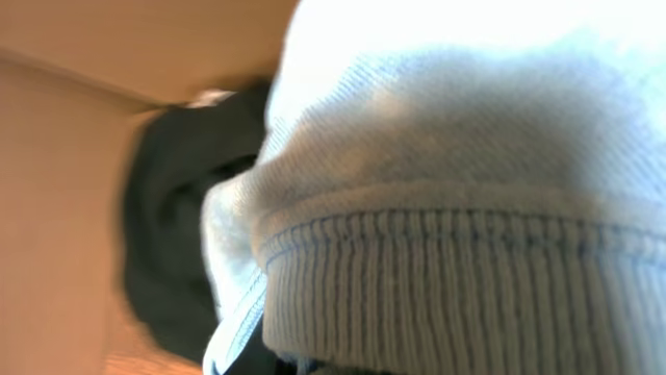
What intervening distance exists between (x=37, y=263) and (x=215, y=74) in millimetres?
356

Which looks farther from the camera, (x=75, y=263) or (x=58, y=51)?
(x=75, y=263)

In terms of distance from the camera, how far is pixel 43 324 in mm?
461

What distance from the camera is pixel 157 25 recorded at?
303 mm

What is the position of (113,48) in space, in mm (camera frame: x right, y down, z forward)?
(-225, -143, 341)

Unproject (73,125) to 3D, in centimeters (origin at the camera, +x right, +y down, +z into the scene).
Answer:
(-38.4, -9.3, 49.3)

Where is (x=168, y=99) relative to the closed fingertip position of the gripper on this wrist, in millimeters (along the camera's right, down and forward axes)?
(-239, -163, 391)

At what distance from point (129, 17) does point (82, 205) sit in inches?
13.59

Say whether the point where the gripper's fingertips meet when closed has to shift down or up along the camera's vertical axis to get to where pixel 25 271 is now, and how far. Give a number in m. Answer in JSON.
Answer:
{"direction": "down", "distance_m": 0.075}

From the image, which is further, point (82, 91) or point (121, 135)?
point (121, 135)

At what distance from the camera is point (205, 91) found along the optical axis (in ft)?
1.494

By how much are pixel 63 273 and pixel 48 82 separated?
10.49 inches

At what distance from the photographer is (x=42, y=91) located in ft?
1.496

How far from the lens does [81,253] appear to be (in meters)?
0.505

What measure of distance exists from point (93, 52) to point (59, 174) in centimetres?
22.7

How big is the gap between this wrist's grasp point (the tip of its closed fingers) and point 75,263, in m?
0.562

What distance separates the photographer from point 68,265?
0.489 metres

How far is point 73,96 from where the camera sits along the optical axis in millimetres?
491

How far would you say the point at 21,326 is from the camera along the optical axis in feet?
1.441

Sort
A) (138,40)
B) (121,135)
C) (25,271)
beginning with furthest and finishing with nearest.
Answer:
(121,135) → (25,271) → (138,40)

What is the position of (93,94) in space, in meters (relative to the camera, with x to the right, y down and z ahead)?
(-0.371, -0.145, 0.515)

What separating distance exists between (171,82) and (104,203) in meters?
0.250

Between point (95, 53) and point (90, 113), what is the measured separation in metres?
0.205

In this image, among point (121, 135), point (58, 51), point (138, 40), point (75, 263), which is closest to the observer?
point (138, 40)

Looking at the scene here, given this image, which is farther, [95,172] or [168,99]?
[95,172]

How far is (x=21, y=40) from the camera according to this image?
13.12 inches
